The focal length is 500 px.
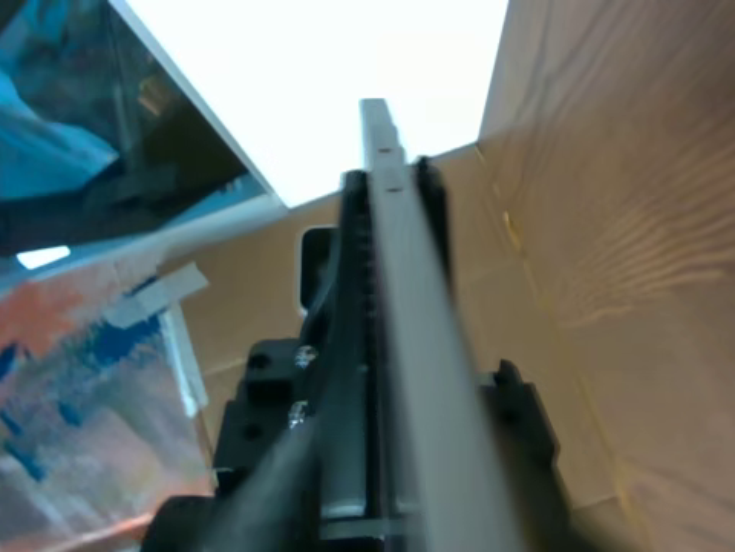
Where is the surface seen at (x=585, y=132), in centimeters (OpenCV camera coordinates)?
(20.9, -13.7, 47.0)

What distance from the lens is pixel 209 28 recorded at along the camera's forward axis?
1.582ft

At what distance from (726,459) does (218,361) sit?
2.239 ft

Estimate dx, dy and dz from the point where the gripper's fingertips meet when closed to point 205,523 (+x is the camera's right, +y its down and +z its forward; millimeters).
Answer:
(-37, 21, 15)

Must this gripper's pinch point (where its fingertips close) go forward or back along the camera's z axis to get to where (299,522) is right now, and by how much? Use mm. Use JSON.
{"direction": "back", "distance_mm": 20}

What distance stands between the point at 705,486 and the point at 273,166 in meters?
0.654

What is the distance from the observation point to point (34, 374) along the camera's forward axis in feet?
2.788

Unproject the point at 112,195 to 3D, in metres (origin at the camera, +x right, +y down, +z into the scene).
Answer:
(-0.399, -0.126, 0.778)

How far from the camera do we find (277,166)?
29.28 inches

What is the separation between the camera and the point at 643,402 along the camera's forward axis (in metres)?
0.558

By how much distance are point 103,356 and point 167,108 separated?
454 mm

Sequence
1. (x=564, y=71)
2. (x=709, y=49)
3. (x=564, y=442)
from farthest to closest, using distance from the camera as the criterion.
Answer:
(x=564, y=442) > (x=564, y=71) > (x=709, y=49)

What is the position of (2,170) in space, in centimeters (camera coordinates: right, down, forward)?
(-48.8, -14.0, 66.1)

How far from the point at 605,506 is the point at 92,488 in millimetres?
818

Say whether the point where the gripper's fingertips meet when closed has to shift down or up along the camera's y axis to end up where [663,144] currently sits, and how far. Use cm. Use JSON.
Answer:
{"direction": "up", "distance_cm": 13.1}

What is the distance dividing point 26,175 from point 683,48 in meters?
0.768

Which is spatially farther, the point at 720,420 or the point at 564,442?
the point at 564,442

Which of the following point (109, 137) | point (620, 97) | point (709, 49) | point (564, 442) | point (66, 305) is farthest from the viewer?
point (66, 305)

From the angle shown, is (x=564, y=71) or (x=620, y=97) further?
(x=564, y=71)

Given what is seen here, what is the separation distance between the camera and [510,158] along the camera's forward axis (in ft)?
2.304

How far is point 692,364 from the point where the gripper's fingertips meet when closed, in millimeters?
441

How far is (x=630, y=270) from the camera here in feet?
1.579

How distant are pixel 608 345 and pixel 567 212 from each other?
0.171 meters

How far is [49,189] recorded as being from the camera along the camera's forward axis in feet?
2.381

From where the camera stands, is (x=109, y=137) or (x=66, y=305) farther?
(x=66, y=305)

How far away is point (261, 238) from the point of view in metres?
0.843

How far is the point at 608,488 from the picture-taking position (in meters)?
0.749
